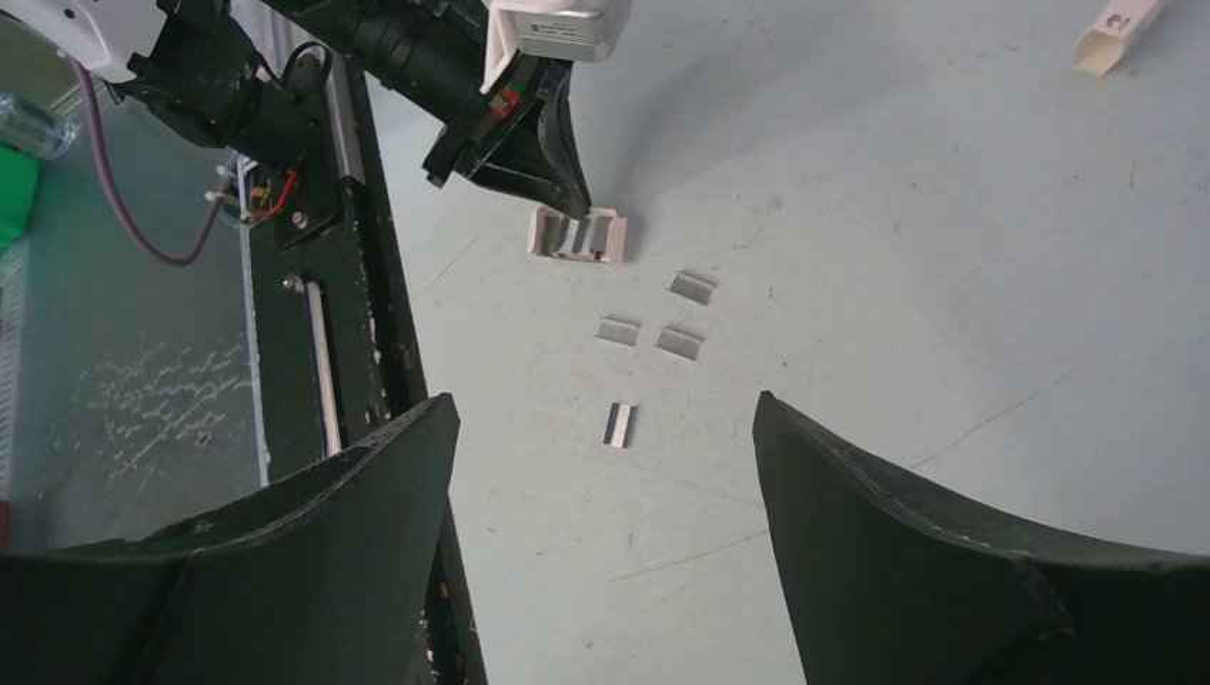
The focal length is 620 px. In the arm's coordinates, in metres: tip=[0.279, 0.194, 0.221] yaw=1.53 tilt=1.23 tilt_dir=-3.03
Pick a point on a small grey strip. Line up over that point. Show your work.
Small grey strip: at (678, 343)
Going straight down, the gripper lands at: (751, 482)
Gap right in the picture ≈ -0.038 m
Gap up in the picture ≈ 0.084 m
Picture right, in the arm's axes = (cos(yaw), sin(yaw)) = (cos(1.53), sin(1.53)) = (0.041, 0.999)
Picture up, in the arm's axes = (-sin(yaw), cos(yaw)) = (-0.999, 0.041)
Move = gap right * picture right + gap up * picture up = -0.038 * (0.041, 0.999) + 0.084 * (-0.999, 0.041) = (-0.085, -0.035) m
New position = tip + move = (0.279, 0.194) + (-0.085, -0.035) = (0.194, 0.159) m
Distance to move = sqrt((-0.085)^2 + (-0.035)^2) = 0.092 m
Lined up already (within 0.02 m)? 0.092 >= 0.02, so no
